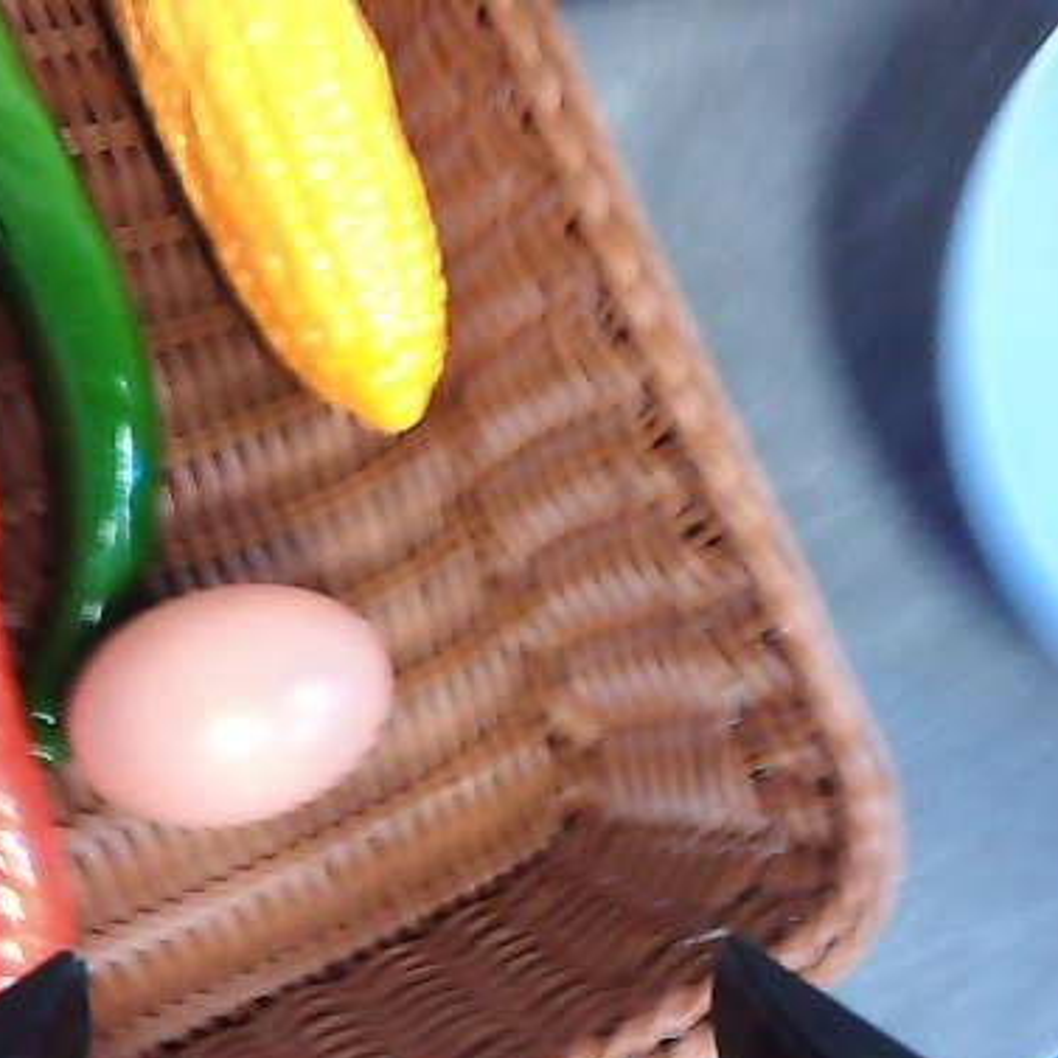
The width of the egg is 59 millimeters.
